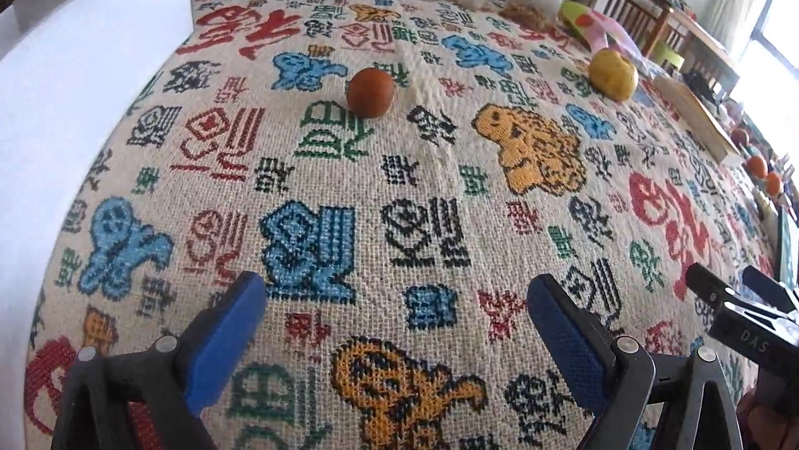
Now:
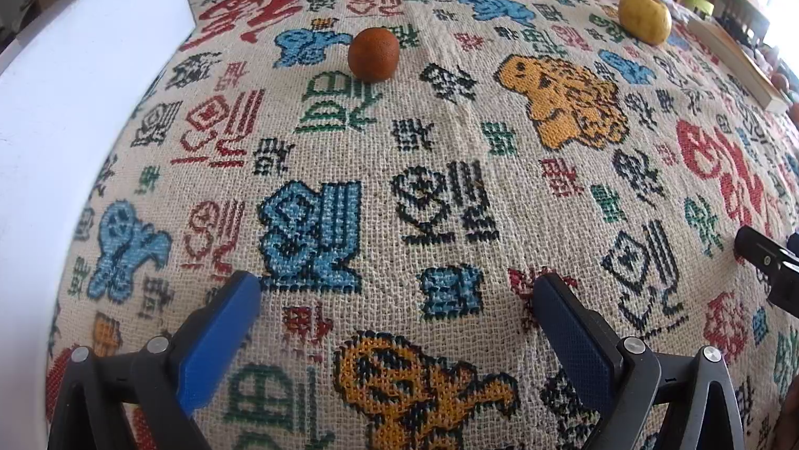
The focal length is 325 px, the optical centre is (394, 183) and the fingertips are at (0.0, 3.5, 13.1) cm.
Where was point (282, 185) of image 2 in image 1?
[283, 203]
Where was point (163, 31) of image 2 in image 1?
[166, 33]
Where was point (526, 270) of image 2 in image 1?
[493, 292]
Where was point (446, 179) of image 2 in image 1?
[427, 212]
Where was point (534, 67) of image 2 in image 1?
[508, 117]
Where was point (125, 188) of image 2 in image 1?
[121, 185]
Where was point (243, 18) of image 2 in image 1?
[241, 31]
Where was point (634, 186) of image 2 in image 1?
[586, 228]
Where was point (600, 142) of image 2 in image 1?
[559, 189]
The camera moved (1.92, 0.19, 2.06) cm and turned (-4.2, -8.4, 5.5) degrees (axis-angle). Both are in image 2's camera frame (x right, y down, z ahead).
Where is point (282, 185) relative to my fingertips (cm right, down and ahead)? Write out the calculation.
Match in image 1: (283, 203)
Lens distortion: small
Without the rotation = (283, 203) rotated by (4.2, 8.4, -5.5) degrees = (335, 187)
Disparity in x = 335 − 282 = 53 px
Pixels from centre = 335 − 394 = -59 px
Depth = (focal length × move right − pixels from centre × move ahead) ÷ disparity = (325 × 1.92 − (-59) × 2.06) ÷ 53 = (624 − (-121.54)) ÷ 53 = 745.54 ÷ 53 = 14.1 cm
Right of the camera ≈ -5.1 cm
Down from the camera ≈ 0.1 cm
Offset = (right, down, depth) − fingertips = (-5.1, 0.1, 14.1) − (0.0, 3.5, 13.1) = (-5.1, -3.4, 1.0) cm
Between the fingers? no
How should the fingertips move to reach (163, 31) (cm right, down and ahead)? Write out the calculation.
Match in image 1: (166, 33)
Lens distortion: noticeable, but triangulation still works here
Without the rotation = (166, 33) rotated by (4.2, 8.4, -5.5) degrees = (212, 38)
Disparity in x = 212 − 163 = 49 px
Pixels from centre = 212 − 394 = -182 px
Depth = (focal length × move right − pixels from centre × move ahead) ÷ disparity = (325 × 1.92 − (-182) × 2.06) ÷ 49 = (624 − (-374.92)) ÷ 49 = 998.92 ÷ 49 = 20.4 cm
Right of the camera ≈ -19.8 cm
Down from the camera ≈ -13.0 cm
Offset = (right, down, depth) − fingertips = (-19.8, -13.0, 20.4) − (0.0, 3.5, 13.1) = (-19.8, -16.5, 7.3) cm
Between the fingers? no
